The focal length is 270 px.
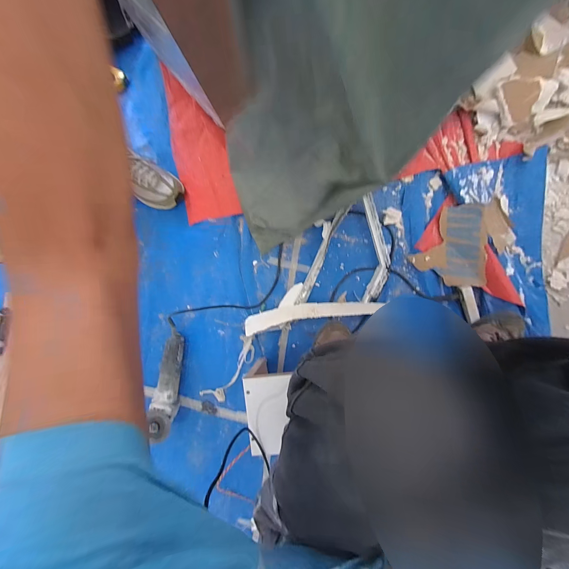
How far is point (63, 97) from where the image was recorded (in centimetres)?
13.4

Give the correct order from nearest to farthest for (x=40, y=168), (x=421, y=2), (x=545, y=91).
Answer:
(x=40, y=168), (x=421, y=2), (x=545, y=91)

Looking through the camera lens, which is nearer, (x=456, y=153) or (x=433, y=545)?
(x=433, y=545)

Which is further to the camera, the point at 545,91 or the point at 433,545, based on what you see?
the point at 545,91

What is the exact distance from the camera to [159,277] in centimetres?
80.6

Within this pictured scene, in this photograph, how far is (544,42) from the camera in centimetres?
62.7

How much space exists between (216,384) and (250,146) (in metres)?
0.646

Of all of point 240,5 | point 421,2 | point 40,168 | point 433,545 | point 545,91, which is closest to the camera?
point 40,168

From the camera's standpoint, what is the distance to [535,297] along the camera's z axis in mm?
695

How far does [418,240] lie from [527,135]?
36.6cm

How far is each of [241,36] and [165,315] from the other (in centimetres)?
69.9

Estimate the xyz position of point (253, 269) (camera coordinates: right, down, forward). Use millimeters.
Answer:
(-90, -44, 782)

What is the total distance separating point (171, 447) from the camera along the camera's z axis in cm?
82.8

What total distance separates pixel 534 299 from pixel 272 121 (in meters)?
0.766

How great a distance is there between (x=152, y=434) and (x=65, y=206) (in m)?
0.771

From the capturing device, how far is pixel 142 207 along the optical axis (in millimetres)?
808

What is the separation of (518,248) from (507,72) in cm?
41.4

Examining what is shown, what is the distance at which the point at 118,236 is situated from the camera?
178 mm

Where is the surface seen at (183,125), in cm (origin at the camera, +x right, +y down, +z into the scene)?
(-28.6, -45.0, 76.8)

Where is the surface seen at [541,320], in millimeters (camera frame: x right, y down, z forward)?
(648, 91, 685)

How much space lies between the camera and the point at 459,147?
2.290ft

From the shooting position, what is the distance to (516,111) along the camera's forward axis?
0.662 metres
